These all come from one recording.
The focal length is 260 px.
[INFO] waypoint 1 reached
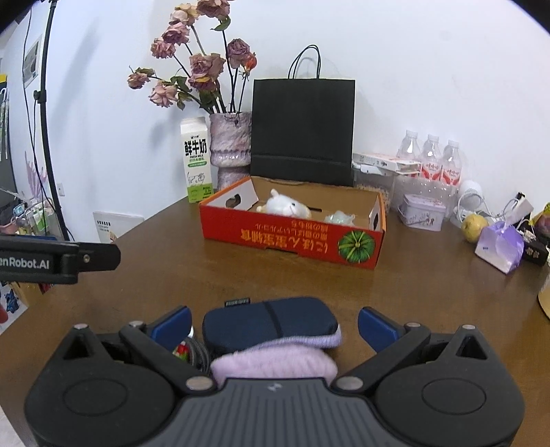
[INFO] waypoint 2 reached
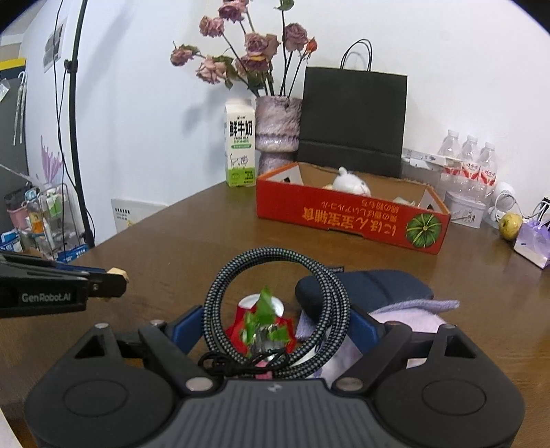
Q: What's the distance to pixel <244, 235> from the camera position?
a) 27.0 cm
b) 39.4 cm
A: b) 39.4 cm
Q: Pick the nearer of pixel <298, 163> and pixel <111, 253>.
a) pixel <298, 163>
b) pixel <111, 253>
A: b) pixel <111, 253>
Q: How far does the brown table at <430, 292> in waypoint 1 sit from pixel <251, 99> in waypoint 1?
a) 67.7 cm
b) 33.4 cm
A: a) 67.7 cm
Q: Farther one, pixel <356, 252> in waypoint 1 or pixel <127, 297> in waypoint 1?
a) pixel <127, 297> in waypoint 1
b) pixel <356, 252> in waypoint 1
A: b) pixel <356, 252> in waypoint 1
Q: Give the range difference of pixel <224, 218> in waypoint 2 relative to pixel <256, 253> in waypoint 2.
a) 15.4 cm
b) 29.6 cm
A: b) 29.6 cm
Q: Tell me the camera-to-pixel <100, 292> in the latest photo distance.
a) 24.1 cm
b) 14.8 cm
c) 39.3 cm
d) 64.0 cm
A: b) 14.8 cm
